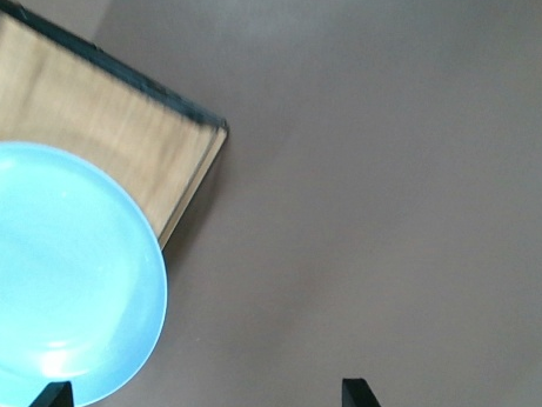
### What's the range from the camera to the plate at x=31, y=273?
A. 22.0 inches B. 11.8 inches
B.

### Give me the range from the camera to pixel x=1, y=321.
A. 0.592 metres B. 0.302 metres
B.

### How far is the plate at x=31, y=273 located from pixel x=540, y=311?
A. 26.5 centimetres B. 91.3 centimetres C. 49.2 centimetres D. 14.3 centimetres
C.

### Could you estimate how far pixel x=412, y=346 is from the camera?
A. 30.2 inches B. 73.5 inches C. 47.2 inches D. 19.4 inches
D.

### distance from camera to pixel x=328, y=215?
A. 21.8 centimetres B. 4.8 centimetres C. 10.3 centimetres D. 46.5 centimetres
D.

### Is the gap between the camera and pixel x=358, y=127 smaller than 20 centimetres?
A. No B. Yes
A.

